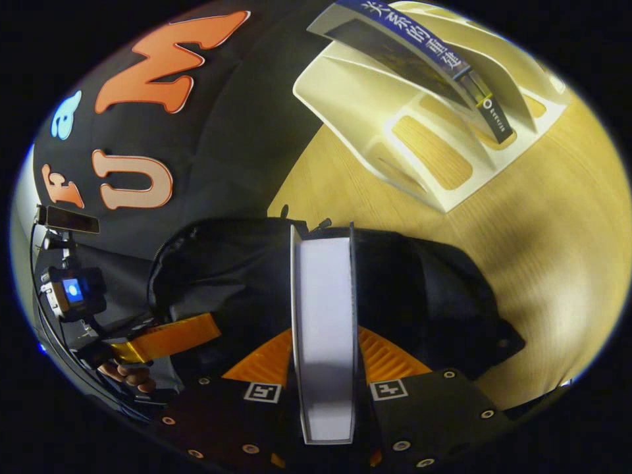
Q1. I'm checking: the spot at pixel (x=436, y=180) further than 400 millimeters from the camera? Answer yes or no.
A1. No.

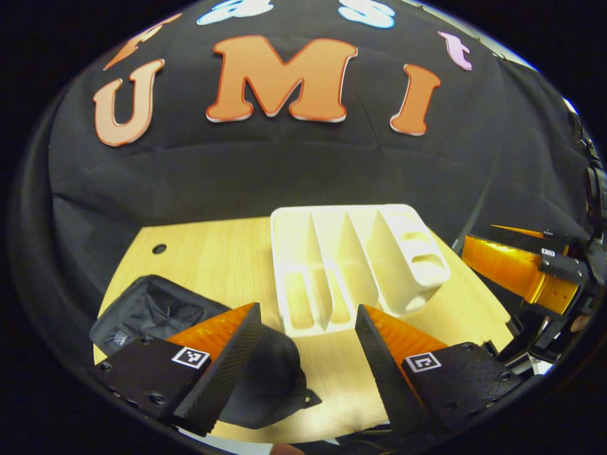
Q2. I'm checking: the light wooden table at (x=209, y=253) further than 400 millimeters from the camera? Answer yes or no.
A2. Yes.

